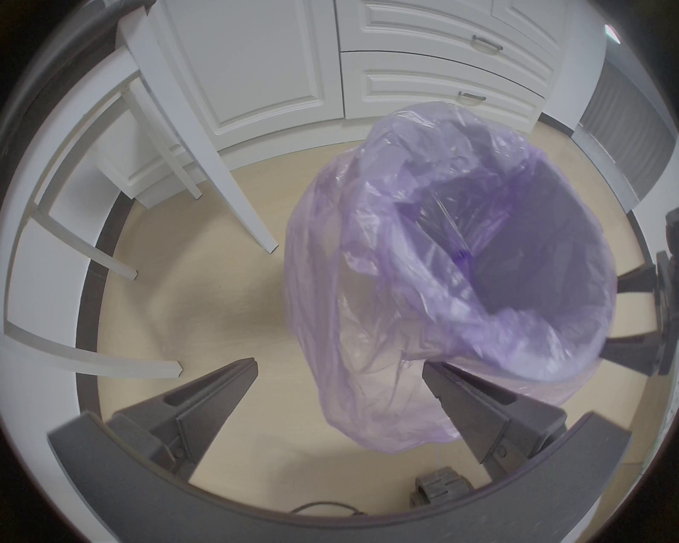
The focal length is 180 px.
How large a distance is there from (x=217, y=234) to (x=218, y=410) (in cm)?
45.3

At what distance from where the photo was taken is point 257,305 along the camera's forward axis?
0.32 m

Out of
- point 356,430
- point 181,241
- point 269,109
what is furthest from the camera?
point 181,241

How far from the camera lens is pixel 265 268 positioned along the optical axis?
35.3cm

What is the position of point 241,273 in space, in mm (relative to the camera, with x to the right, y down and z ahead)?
(-202, 3, 352)

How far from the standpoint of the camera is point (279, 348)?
0.956ft

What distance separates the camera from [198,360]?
286 mm

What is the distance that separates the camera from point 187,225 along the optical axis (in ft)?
1.40

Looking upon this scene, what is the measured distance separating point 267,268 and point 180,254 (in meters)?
0.28

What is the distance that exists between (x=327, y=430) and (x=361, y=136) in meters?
0.72

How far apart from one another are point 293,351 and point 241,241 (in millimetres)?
267

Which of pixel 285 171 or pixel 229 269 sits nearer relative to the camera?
pixel 229 269

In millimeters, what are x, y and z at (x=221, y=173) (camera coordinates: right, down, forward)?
(-147, -123, 188)

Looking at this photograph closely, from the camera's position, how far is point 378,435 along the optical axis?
0.727 feet

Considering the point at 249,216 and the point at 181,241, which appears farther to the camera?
the point at 181,241

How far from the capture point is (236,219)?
1.349ft

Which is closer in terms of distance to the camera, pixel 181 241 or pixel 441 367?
pixel 441 367

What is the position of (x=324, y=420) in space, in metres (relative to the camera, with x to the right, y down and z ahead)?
(-0.022, 0.233, 0.238)

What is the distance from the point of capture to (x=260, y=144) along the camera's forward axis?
44.5cm

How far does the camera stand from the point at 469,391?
53 mm

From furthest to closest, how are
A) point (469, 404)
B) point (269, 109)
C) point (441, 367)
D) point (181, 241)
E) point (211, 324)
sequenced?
1. point (181, 241)
2. point (269, 109)
3. point (211, 324)
4. point (441, 367)
5. point (469, 404)

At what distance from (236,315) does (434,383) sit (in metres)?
0.34

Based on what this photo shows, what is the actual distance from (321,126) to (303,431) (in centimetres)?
69.7
